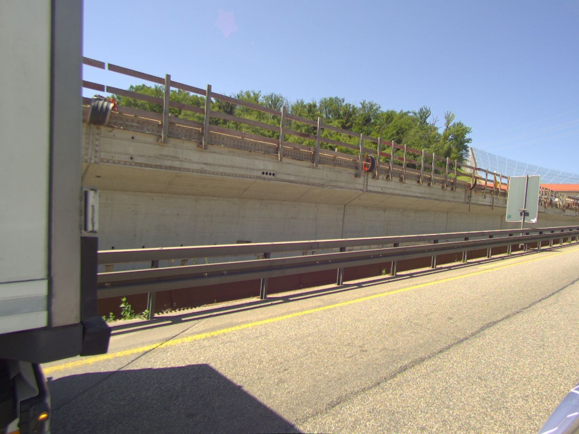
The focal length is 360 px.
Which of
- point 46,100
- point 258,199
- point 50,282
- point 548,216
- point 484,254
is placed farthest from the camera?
point 548,216

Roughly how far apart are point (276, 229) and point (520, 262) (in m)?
8.05

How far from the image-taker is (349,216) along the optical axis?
15678mm

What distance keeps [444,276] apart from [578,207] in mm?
52591

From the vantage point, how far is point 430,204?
19.3 m

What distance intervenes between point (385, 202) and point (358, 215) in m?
1.78

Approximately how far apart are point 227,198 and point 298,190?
8.61 ft

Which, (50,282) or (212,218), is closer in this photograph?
(50,282)

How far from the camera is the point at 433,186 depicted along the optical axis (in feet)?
60.4

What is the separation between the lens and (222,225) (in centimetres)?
1165

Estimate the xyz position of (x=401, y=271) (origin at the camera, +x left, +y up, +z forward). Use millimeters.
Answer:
(-3179, -1477, 10128)

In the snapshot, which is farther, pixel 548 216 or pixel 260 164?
pixel 548 216

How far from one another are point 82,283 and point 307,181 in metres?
7.45

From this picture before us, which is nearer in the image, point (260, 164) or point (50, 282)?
point (50, 282)

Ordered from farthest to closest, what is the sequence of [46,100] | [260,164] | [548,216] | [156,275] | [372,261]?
[548,216]
[260,164]
[156,275]
[372,261]
[46,100]

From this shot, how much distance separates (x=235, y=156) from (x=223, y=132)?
2.41 ft

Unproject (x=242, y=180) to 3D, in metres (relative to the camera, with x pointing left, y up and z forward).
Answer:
(1.41, 1.07, 10.94)

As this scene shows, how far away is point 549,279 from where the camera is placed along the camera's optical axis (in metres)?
8.41

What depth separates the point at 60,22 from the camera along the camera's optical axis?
124 centimetres

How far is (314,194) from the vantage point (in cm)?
1353

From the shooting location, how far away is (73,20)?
1161mm

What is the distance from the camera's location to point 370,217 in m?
16.7

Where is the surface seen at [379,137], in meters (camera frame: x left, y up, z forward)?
(-3.77, 3.20, 14.93)
